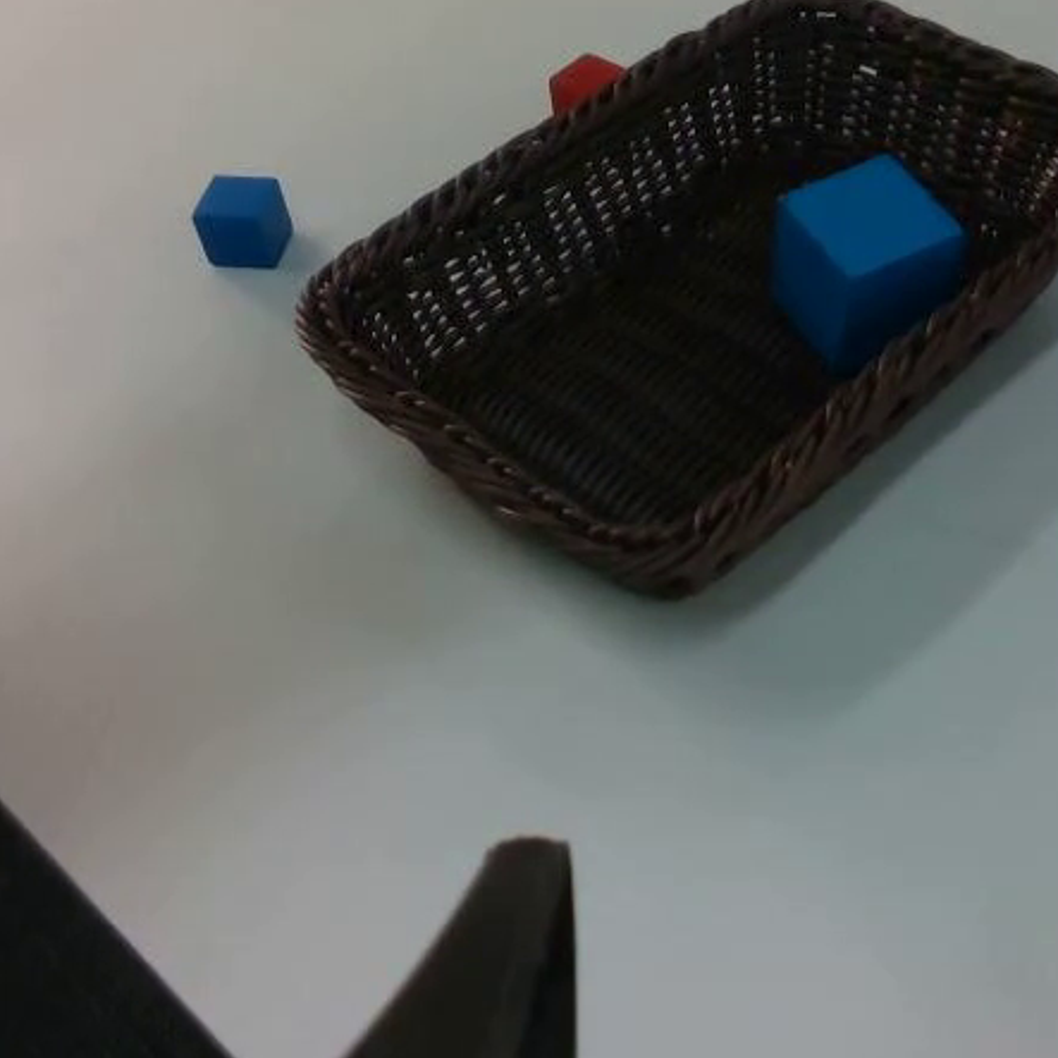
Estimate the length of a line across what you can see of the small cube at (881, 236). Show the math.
Real span ≈ 6.8 cm
Opposite edges: (786, 311), (933, 196)
Span in the image = √((933 - 786)² + (311 - 196)²) = 187 px
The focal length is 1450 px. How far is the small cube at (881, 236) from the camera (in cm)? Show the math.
Distance = focal length × real span / span in the image = 1450 × 6.8 / 187 = 52.7 cm
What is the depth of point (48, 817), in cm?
45.2
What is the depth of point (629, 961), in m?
0.410
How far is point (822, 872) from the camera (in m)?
0.425
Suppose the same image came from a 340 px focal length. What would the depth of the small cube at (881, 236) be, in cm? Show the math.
Distance = focal length × real span / span in the image = 340 × 6.8 / 187 = 12.4 cm
